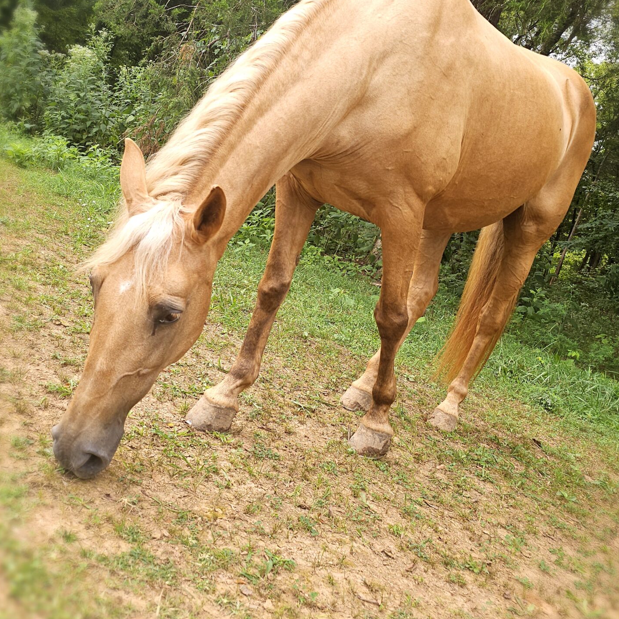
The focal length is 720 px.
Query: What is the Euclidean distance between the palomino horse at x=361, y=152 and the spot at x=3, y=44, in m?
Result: Roughly 1.13 m.
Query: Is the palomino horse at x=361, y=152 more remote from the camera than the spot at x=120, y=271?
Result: Yes.
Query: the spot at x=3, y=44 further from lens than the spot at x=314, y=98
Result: No.
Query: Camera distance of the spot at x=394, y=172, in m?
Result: Roughly 2.00 m.
